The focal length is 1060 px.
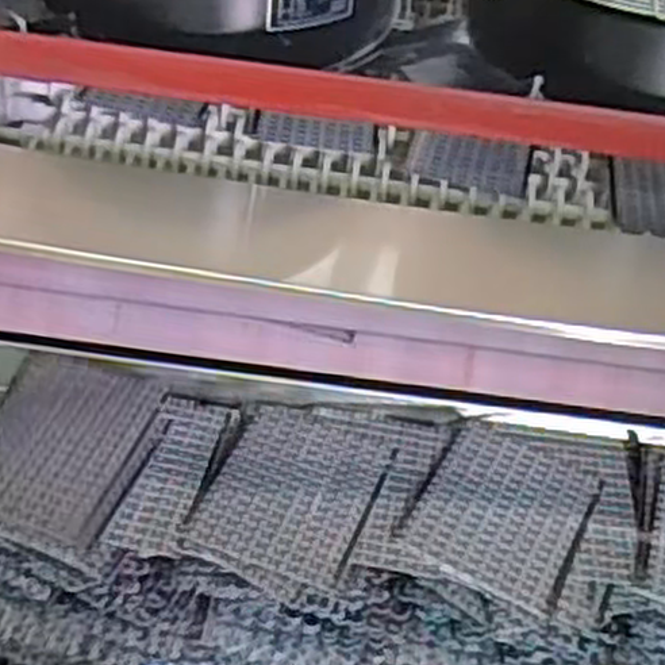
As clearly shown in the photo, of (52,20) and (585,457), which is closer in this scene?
(585,457)

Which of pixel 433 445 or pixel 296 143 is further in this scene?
pixel 296 143

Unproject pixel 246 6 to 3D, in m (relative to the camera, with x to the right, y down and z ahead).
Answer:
(-0.067, -0.255, 0.819)

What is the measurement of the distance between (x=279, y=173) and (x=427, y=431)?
24.6 centimetres

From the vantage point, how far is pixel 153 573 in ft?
2.18

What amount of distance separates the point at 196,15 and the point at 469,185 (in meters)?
0.25

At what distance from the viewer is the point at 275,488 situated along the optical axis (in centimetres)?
69.3

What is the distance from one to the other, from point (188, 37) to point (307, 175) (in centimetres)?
14.1

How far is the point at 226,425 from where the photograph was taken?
73.1 centimetres

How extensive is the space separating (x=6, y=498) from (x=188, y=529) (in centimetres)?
11.3

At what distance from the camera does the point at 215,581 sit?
2.188 ft

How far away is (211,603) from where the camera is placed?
2.179 ft

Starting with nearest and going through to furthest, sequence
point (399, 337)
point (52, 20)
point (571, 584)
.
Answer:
point (571, 584)
point (399, 337)
point (52, 20)

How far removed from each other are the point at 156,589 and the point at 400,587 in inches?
5.85

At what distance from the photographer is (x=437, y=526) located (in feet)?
2.22

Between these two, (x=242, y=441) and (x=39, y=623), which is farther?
(x=242, y=441)

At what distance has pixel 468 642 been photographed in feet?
2.15

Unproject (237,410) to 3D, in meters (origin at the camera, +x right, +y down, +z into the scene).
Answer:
(-0.065, 0.053, 0.741)

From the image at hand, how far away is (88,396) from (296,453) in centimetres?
14.3

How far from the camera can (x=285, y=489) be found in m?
0.69

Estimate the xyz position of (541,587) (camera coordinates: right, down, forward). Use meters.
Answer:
(0.126, 0.154, 0.651)

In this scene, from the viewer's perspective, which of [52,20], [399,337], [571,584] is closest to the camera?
[571,584]

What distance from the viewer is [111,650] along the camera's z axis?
0.65 meters
